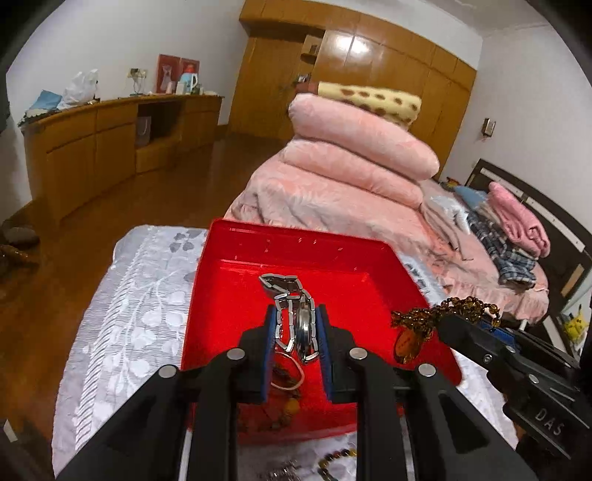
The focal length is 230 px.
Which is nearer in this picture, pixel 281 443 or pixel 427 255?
pixel 281 443

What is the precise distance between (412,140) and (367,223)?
431 millimetres

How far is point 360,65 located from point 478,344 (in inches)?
133.68

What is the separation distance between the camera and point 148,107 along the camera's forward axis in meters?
1.258

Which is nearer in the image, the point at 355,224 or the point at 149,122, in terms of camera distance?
the point at 355,224

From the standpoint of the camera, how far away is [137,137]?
1.221 metres

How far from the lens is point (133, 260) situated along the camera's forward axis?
9.78 inches

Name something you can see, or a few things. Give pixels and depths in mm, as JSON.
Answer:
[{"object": "steel watch", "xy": [303, 325], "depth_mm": 105}, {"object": "red tin", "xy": [296, 237], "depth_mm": 291}, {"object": "grey leaf-patterned cloth", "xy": [126, 296], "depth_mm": 205}]

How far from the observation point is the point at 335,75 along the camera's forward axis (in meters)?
2.339

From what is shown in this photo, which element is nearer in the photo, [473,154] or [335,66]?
[473,154]

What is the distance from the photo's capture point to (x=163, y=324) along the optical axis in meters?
0.199

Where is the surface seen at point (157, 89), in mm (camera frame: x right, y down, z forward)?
(-1361, -1595, 1487)

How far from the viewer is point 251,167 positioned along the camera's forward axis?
2.021 metres

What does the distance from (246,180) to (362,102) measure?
1.241m

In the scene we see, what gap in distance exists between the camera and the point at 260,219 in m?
0.745

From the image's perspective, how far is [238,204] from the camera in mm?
762

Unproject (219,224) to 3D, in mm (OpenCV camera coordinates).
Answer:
(-90, -33, 256)

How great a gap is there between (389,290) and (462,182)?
299.3 centimetres
